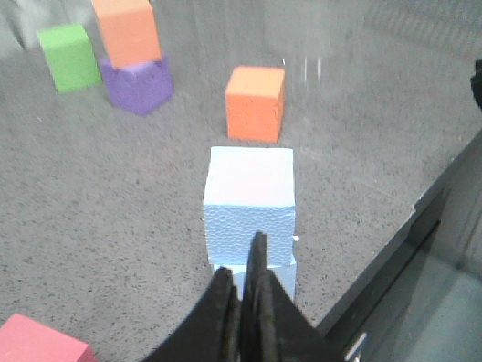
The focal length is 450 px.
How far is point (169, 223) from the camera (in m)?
0.436
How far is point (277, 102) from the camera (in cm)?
49.1
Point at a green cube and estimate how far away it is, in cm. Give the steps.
Location: (67, 45)
Opposite edges: (60, 26), (79, 88)
Size in pixels = sqrt((79 - 60)^2 + (88 - 26)^2) = 65 px
True size ≈ 8.6 cm
Depth = focal length * true size / size in pixels = 450 * 8.6 / 65 = 59.5 cm
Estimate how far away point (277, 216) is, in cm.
28.5
